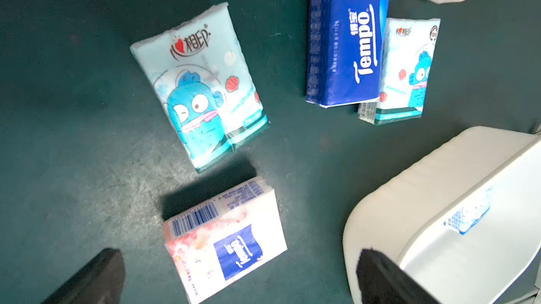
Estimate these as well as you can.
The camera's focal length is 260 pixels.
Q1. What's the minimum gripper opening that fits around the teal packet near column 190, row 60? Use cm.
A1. About 4.8 centimeters.

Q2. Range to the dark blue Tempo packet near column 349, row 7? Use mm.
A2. 159 millimeters from the camera.

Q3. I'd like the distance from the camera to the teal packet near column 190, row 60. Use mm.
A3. It's roughly 127 millimeters from the lens.

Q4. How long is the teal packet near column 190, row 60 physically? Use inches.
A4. I'd guess 2.7 inches.

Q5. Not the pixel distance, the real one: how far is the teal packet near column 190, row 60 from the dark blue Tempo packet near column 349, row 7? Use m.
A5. 0.104 meters or so.

